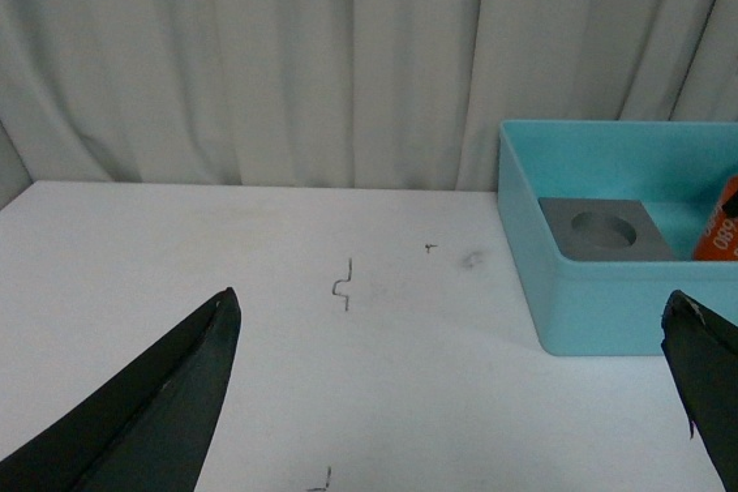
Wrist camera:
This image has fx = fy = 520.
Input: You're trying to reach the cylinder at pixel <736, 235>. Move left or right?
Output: right
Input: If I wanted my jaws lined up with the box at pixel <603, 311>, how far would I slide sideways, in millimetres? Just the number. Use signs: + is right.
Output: 146
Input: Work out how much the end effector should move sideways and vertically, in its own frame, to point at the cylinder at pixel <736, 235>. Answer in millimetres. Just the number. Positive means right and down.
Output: [276, 180]
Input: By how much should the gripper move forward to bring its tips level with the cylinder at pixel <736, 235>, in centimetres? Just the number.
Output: 27.2
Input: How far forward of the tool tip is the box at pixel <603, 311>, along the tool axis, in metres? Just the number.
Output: 0.207
